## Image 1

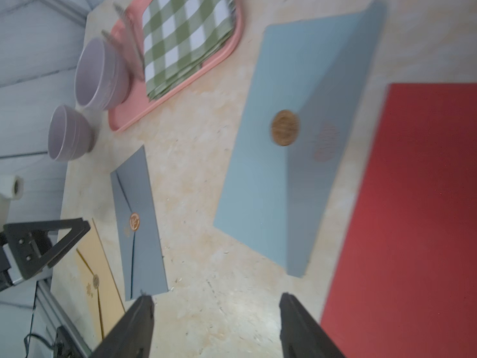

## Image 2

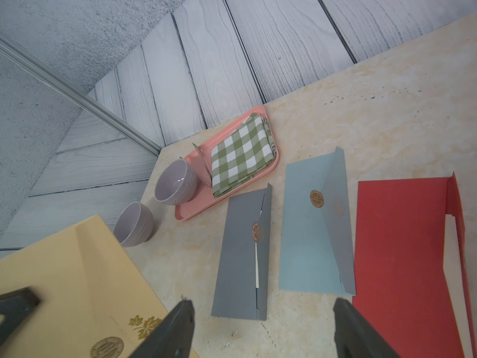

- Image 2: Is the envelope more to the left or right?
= right
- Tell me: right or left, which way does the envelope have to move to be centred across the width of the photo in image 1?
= left
